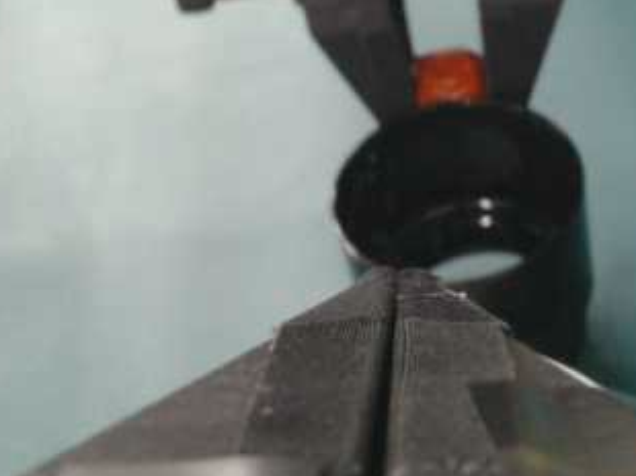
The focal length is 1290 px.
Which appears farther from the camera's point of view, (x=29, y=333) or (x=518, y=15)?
(x=29, y=333)

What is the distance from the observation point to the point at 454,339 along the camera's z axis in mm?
98

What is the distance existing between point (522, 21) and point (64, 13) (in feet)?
0.916

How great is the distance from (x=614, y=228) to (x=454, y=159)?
0.093 m

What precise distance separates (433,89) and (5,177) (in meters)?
0.206

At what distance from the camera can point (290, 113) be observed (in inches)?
20.05

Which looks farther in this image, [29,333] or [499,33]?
[29,333]

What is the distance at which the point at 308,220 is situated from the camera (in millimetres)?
469

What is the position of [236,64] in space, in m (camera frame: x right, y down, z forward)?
(-0.032, -0.070, 0.535)

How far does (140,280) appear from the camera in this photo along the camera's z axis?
466 mm

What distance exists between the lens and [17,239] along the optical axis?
1.613 feet

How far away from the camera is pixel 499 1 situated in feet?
1.165

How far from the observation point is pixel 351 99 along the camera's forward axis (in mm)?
509

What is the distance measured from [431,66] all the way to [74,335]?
161 millimetres

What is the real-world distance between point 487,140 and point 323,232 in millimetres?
113

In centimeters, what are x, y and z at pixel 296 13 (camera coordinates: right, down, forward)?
(-0.9, -9.4, 55.1)

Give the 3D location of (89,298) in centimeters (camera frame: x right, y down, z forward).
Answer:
(-8.0, 2.2, 46.5)

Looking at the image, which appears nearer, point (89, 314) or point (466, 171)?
point (466, 171)

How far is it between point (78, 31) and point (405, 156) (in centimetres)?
24.7

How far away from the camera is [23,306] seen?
0.468 m

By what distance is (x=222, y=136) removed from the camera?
0.508m
